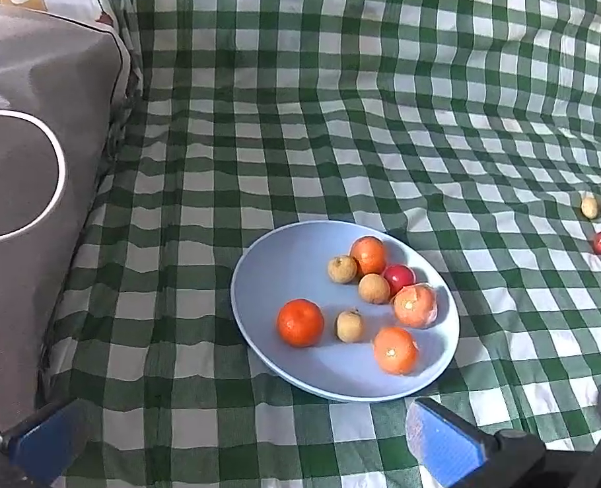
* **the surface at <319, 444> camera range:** 322 millimeters.
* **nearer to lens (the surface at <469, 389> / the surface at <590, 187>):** The surface at <469, 389>.
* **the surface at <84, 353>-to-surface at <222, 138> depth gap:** 253 millimeters.
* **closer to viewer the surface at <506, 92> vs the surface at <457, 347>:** The surface at <457, 347>.
